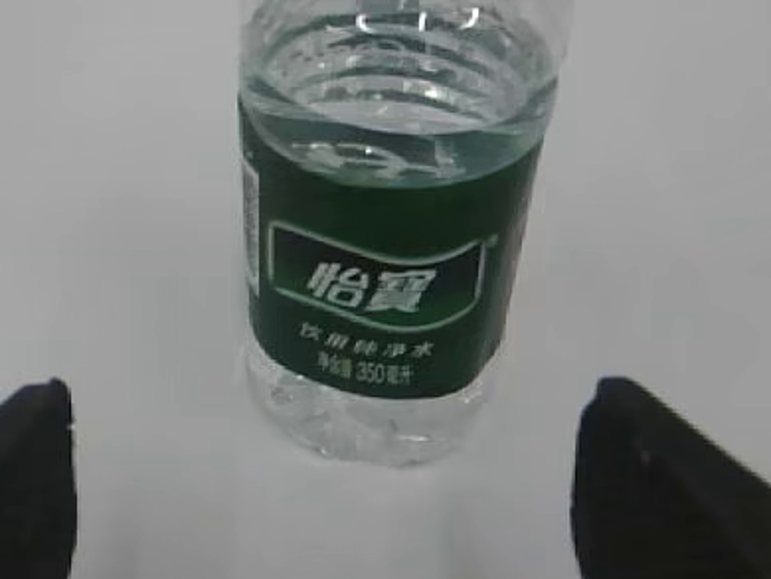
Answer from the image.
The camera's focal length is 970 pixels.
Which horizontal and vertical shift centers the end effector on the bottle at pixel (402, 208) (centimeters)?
1.6 cm right; 0.4 cm up
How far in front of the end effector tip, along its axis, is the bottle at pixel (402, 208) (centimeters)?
5.3 cm
